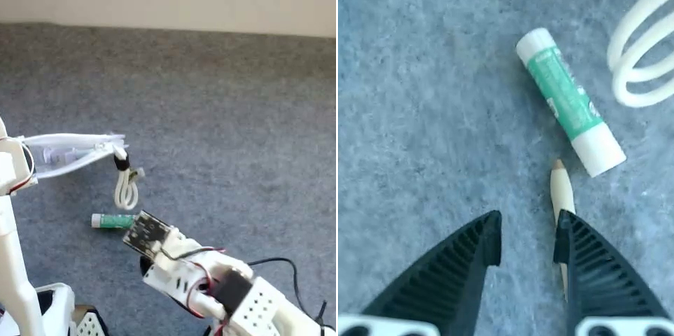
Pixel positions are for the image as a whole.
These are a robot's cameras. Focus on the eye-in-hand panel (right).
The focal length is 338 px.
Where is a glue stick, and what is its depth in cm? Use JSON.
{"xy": [569, 101], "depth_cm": 16.6}
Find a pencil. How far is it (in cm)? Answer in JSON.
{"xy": [561, 192], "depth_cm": 16.7}
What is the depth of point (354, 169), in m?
0.167
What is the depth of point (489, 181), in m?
0.171
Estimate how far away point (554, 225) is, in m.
0.169
